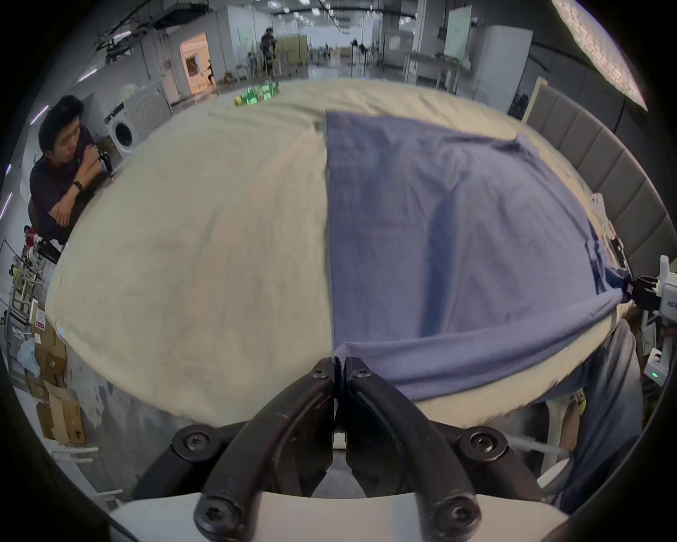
the spot at x=173, y=292 camera range	0.145 m
the spot at x=279, y=167 or the spot at x=269, y=284 in front	the spot at x=269, y=284
deeper of the spot at x=296, y=257 and the spot at x=435, y=188	the spot at x=435, y=188
which farther the spot at x=209, y=127 vs the spot at x=442, y=215	the spot at x=209, y=127
the spot at x=269, y=284 to the spot at x=173, y=292 dist	0.099 m
the spot at x=435, y=188 distance from the spot at x=279, y=167	0.197 m
